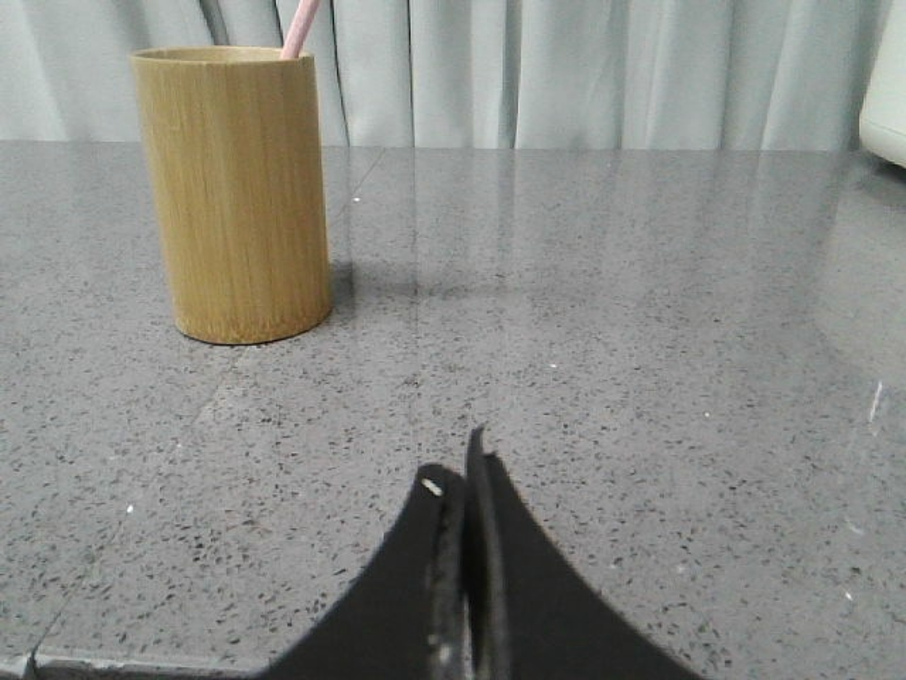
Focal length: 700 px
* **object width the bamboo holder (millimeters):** 75
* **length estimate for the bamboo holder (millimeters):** 150
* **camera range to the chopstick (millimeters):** 305
